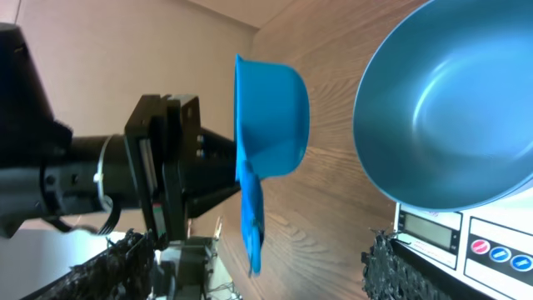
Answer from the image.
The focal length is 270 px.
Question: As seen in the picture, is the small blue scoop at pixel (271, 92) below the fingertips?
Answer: No.

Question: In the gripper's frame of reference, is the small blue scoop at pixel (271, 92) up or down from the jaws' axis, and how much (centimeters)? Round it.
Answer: Move the gripper 3 cm up.

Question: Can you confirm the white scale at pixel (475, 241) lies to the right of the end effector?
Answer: yes

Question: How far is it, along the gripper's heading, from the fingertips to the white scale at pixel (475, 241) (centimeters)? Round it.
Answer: About 11 cm along the axis.

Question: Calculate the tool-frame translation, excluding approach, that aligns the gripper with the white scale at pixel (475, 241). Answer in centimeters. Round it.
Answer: It's 19 cm right and 10 cm down.

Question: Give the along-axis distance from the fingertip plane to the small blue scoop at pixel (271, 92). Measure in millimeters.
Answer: Something like 99 mm.

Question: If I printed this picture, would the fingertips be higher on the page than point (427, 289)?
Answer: Yes.

